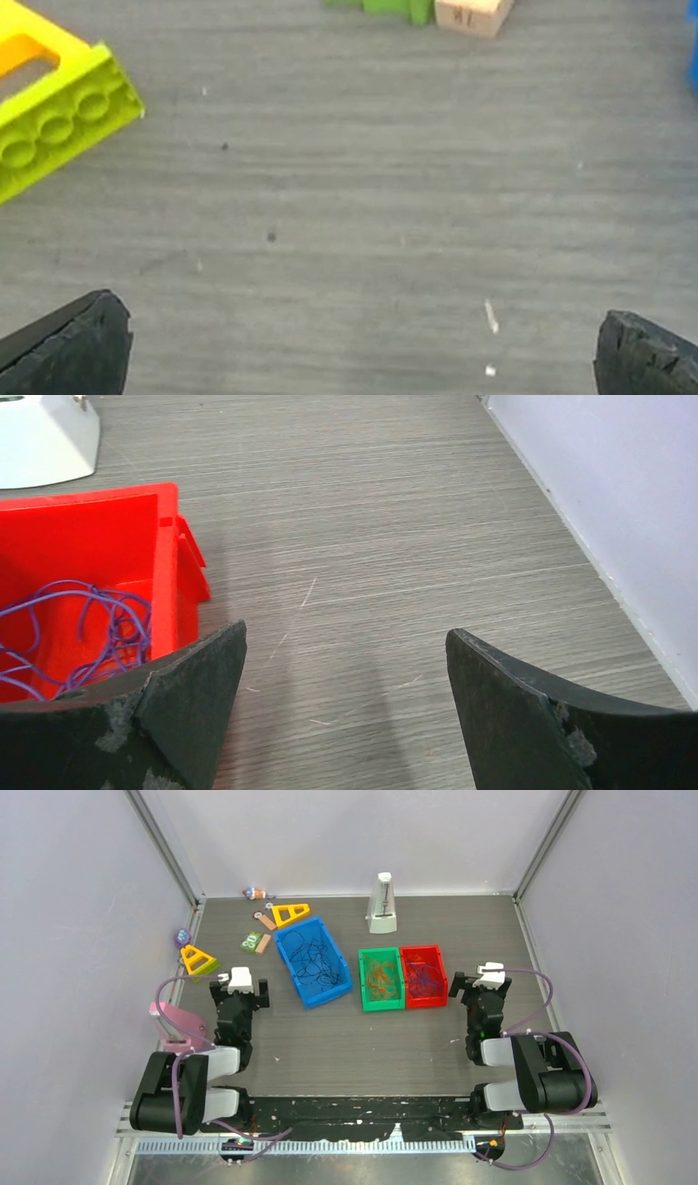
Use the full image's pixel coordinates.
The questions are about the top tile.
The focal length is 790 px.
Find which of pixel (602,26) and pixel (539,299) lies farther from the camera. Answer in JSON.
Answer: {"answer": "pixel (602,26)"}
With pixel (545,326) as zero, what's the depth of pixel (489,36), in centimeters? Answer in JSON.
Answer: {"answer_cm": 6.8}
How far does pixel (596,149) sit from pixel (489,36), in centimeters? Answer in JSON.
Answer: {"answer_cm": 6.6}
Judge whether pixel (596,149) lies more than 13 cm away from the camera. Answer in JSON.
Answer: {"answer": true}
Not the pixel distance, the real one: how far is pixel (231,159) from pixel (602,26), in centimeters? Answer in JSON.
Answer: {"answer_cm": 14.8}
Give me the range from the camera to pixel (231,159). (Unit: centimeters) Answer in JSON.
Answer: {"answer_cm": 29.4}
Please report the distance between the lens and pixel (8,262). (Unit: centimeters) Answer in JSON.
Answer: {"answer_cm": 28.6}
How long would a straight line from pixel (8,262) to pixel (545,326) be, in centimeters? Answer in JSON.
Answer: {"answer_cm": 18.9}
